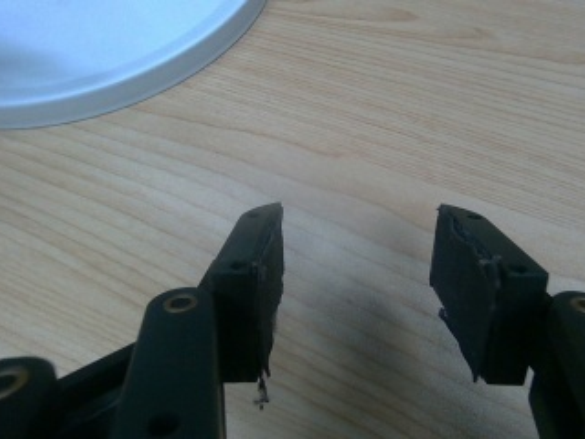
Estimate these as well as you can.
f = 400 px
> How far is the spot at pixel [403, 216] from me, looking through this camera in cm? Number only.
13.9
> What's the front-to-back distance from the spot at pixel [531, 224] to the spot at pixel [2, 154], relative to the camera in cm? Number only.
3.3
> what depth is the spot at pixel [4, 355] at
(Unit: cm) Number only.
12.6
> Which is farther out, the spot at pixel [551, 370] or the spot at pixel [507, 77]?
spot at pixel [507, 77]
> Measure the straight-line distance from the spot at pixel [551, 370] to the spot at pixel [2, 154]. (Unit: cm) Number only.
19.7
> From this vantage point, how far off is the spot at pixel [439, 368] in cm? Number only.
11.4
> If you stretched a string from the spot at pixel [531, 224] straight to the spot at pixel [4, 355], how long would it be in cm? Number only.
17.6
> Estimate the distance that separates the spot at pixel [439, 368] and the spot at pixel [507, 77]. (Unit: cm) Number only.
13.1
